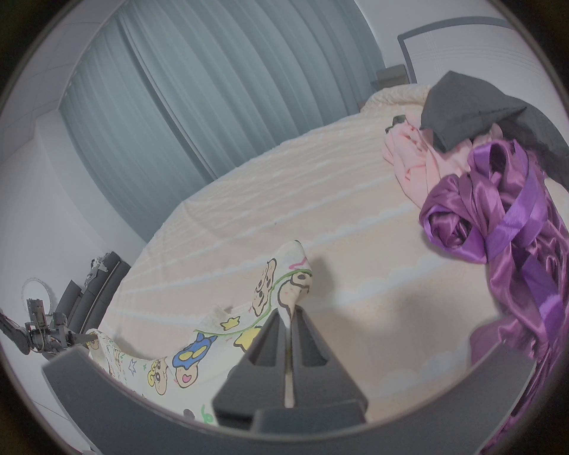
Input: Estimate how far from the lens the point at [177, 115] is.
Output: Roughly 35.6 inches.
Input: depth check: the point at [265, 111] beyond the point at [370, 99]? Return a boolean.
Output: true
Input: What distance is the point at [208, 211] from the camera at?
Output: It's roughly 19.3 inches from the lens.
